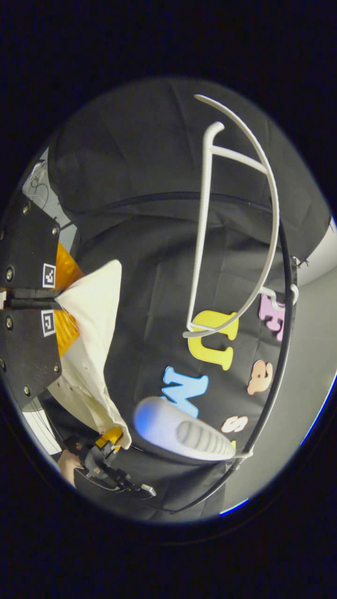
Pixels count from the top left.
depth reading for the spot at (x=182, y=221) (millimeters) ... 845
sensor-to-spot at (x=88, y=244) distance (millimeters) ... 1052
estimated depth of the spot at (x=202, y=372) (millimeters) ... 797
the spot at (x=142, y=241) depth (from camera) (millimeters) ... 896
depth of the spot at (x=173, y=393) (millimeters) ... 797
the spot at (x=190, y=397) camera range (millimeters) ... 788
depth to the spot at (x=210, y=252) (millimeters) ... 825
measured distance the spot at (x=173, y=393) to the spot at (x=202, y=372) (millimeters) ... 242
